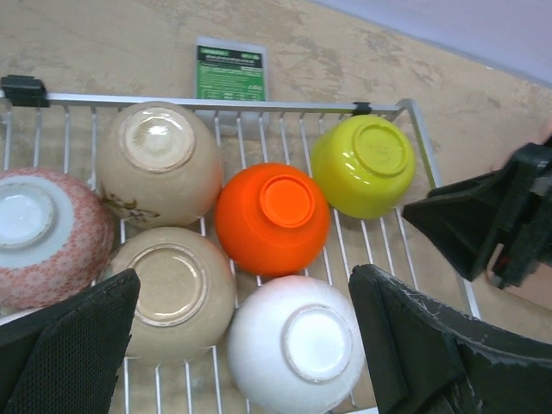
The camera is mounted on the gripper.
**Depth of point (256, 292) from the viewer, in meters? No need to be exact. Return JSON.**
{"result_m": 0.30}

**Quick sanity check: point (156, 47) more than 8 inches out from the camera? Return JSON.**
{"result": true}

